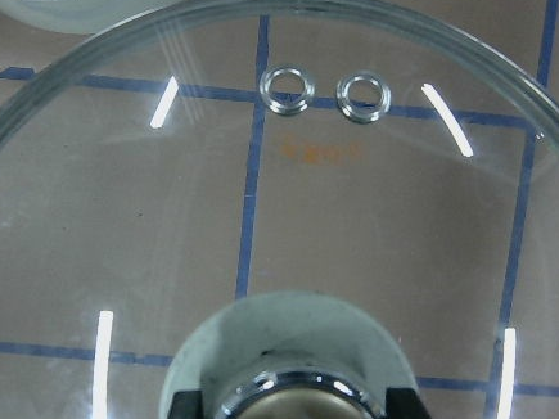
Query: Pick the nearer of the point at <243, 321> and the point at <469, 247>.
Result: The point at <243, 321>
